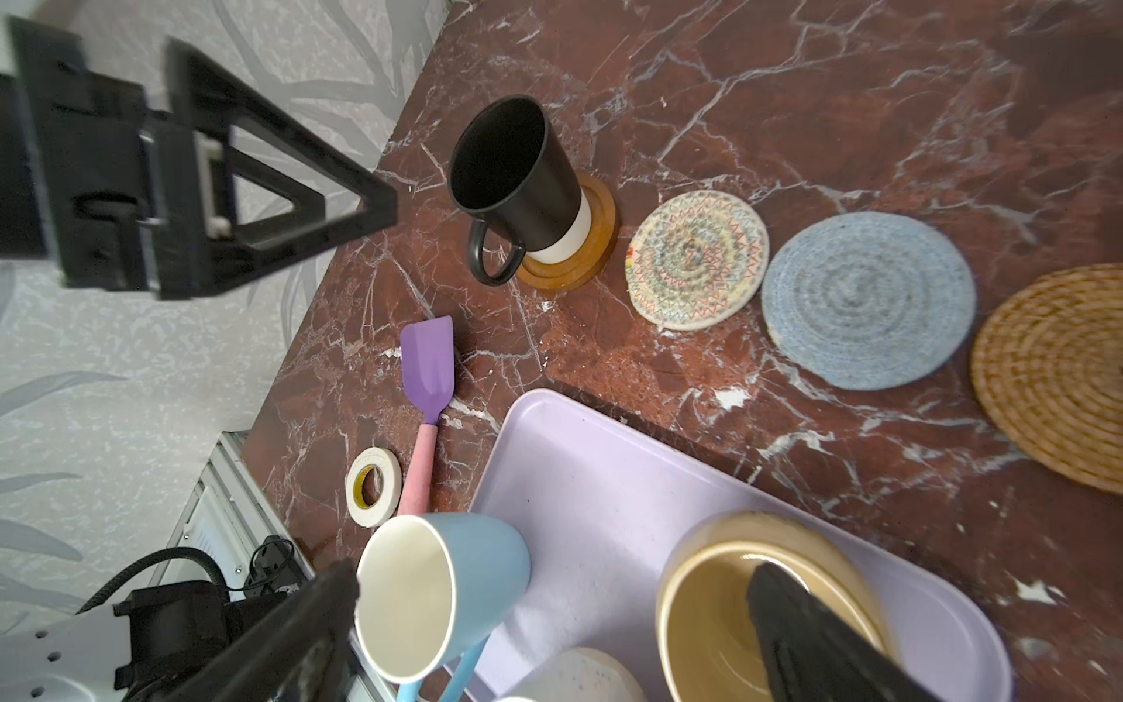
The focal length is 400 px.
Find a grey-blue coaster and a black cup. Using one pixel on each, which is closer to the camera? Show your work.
Grey-blue coaster: at (867, 293), depth ≈ 24.6 cm
Black cup: at (516, 164), depth ≈ 33.2 cm
Depths: 24.6 < 33.2
Closer: grey-blue coaster
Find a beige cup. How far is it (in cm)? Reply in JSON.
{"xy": [711, 659], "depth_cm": 20.1}
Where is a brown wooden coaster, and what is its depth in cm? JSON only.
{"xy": [547, 276], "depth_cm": 36.1}
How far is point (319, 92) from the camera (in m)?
0.544
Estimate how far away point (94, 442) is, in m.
0.492
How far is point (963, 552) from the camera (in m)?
0.204
